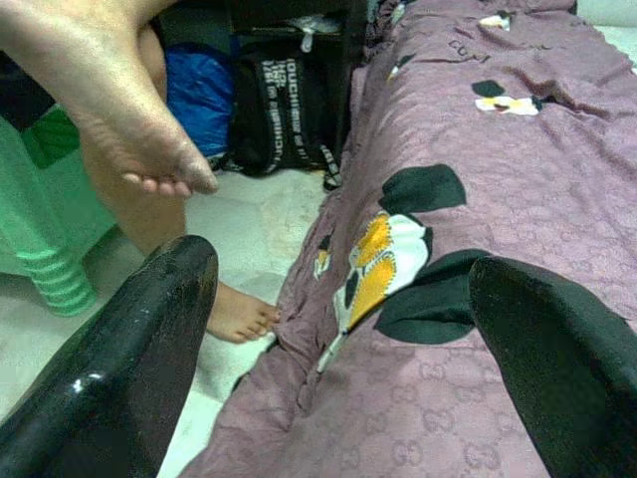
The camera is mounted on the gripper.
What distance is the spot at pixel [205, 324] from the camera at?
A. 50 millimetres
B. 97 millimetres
B. 97 millimetres
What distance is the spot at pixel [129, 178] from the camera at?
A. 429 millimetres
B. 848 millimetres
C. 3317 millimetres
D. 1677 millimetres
A. 429 millimetres
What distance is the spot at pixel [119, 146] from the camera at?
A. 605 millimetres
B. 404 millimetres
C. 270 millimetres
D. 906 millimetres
B. 404 millimetres
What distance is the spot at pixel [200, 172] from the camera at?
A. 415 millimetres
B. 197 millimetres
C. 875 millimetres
A. 415 millimetres
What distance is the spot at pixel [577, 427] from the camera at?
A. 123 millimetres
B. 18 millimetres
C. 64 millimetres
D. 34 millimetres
C. 64 millimetres
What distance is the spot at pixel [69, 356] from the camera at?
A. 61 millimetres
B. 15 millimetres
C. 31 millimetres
A. 61 millimetres
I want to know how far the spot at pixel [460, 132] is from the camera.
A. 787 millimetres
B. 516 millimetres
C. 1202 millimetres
B. 516 millimetres
